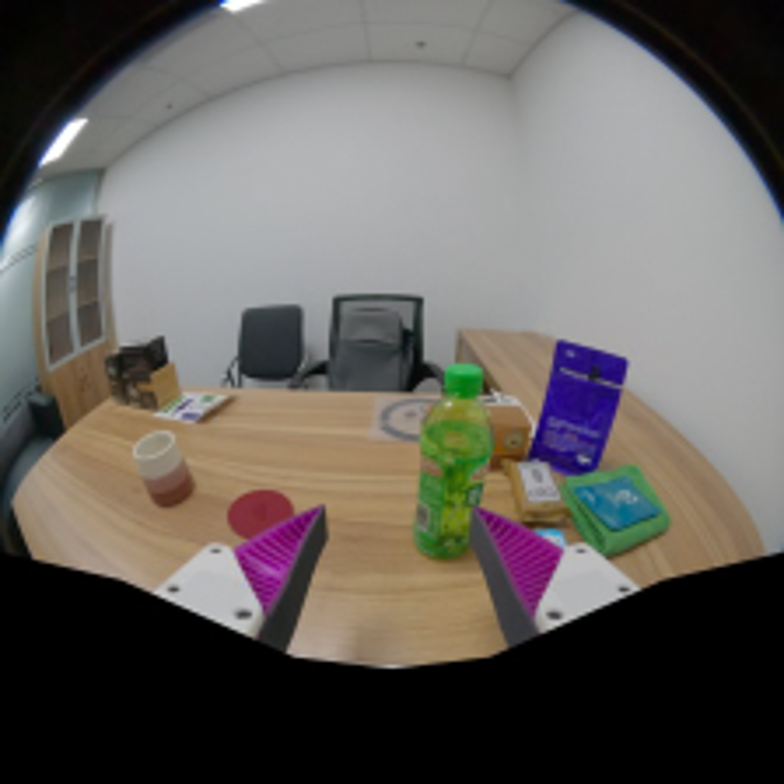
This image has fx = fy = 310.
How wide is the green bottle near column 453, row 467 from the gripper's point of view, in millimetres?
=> 56 mm
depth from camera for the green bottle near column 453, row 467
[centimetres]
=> 23.8 cm
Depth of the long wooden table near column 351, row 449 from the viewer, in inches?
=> 19.0 in
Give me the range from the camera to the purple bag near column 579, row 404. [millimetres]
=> 385 mm
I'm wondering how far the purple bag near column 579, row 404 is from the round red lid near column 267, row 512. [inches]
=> 17.7 in
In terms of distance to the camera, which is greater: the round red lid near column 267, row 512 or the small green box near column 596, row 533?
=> The round red lid
